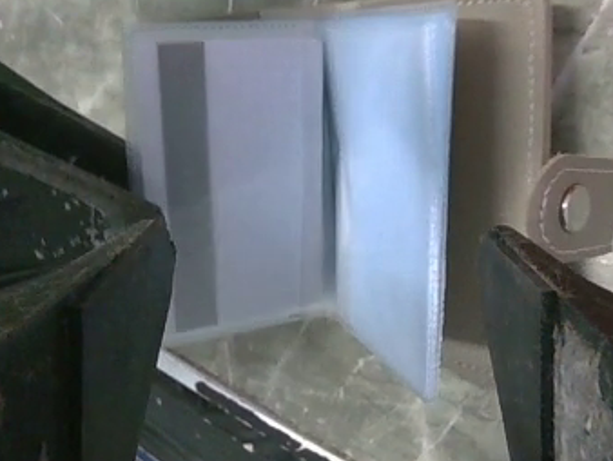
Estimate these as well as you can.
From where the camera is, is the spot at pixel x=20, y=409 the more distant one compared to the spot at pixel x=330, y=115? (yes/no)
no
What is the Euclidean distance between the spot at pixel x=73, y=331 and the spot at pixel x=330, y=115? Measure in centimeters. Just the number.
12.3
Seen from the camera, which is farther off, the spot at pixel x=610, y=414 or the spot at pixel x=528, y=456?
spot at pixel x=528, y=456
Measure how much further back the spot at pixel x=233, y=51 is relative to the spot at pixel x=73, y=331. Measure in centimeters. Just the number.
9.0
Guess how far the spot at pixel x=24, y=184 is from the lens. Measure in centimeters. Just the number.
18.0
